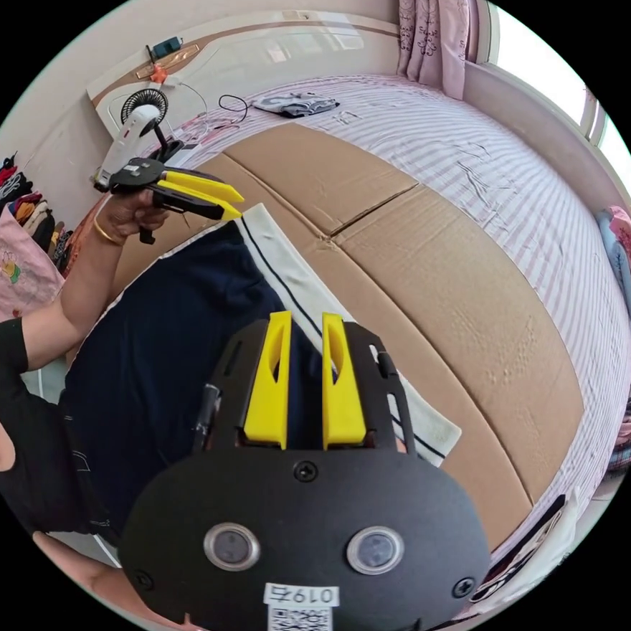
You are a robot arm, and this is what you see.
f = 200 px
<question>If I'm looking through this camera, how far away is point (145, 323)? Use meters.</question>
<answer>about 0.331 m</answer>
<question>If I'm looking through this camera, how far away is point (149, 438)? Use meters.</question>
<answer>about 0.244 m</answer>
<question>If I'm looking through this camera, how far away is point (411, 363)? Use meters.</question>
<answer>about 0.281 m</answer>
<question>If I'm looking through this camera, how far away is point (416, 360)? Use meters.</question>
<answer>about 0.282 m</answer>
<question>If I'm looking through this camera, how far away is point (404, 345)? Use meters.</question>
<answer>about 0.291 m</answer>
<question>If I'm looking through this camera, how far away is point (476, 358)? Use meters.</question>
<answer>about 0.271 m</answer>
<question>Can you tell how far point (290, 153) is from the camera? Use meters.</question>
<answer>about 0.497 m</answer>
<question>What's the length of the vector from point (290, 153) to point (416, 360)? Use meters.</question>
<answer>about 0.641 m</answer>
